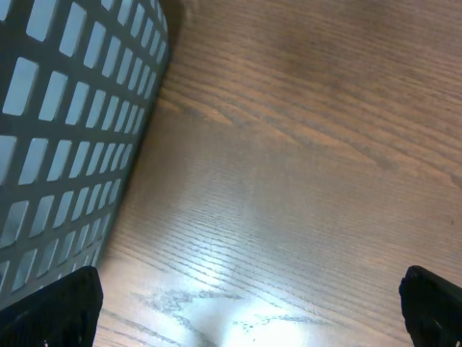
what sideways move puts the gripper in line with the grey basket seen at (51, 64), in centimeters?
My estimate is 10.0 centimeters left.
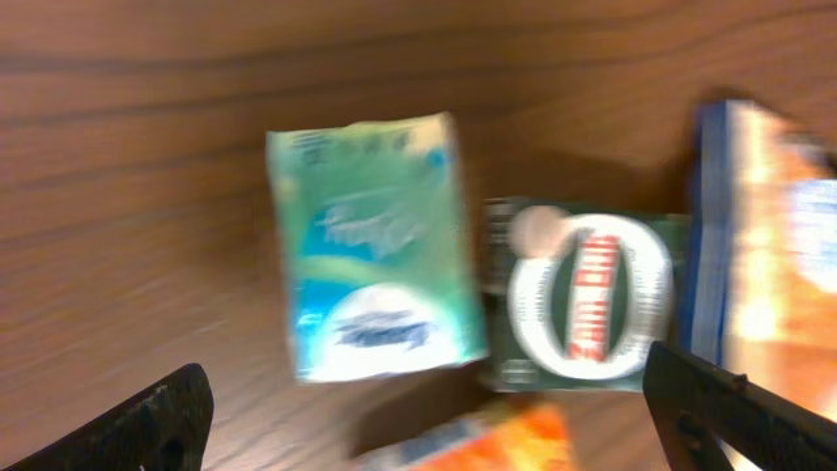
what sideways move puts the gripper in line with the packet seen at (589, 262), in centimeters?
My estimate is 5.5 centimeters right.
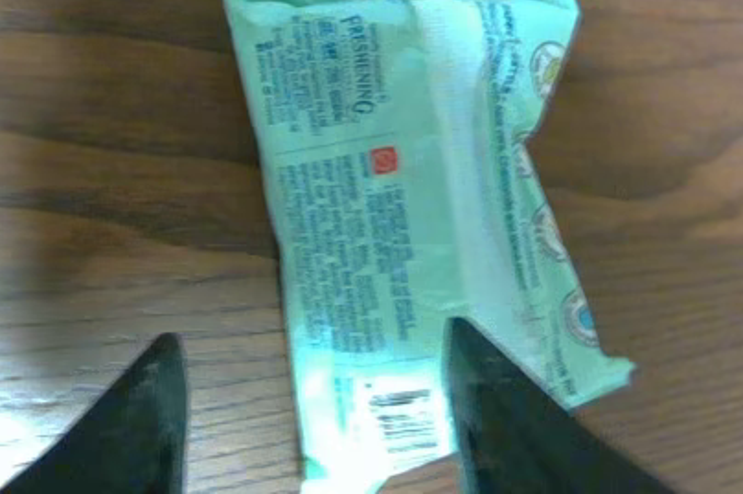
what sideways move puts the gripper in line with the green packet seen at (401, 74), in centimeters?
My estimate is 1.9 centimeters right.
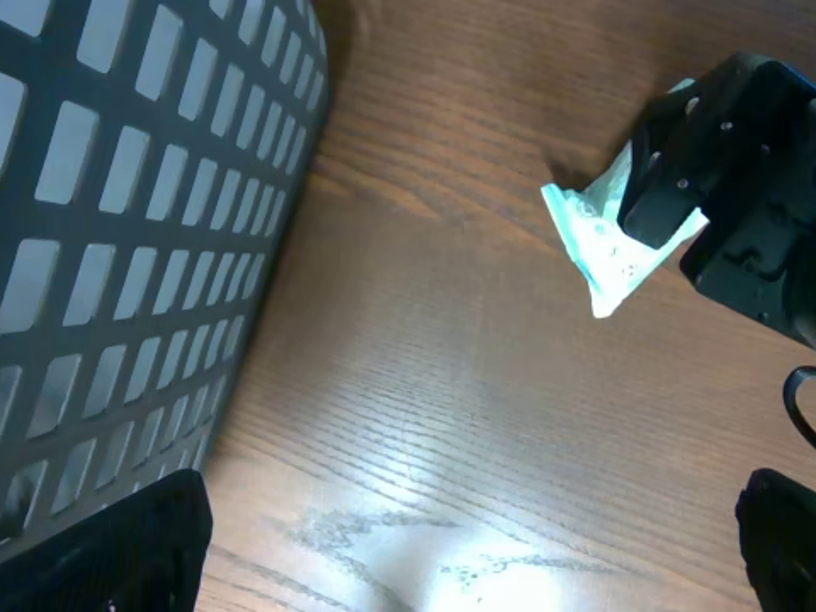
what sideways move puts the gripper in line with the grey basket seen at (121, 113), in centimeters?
My estimate is 10.0 centimeters left.
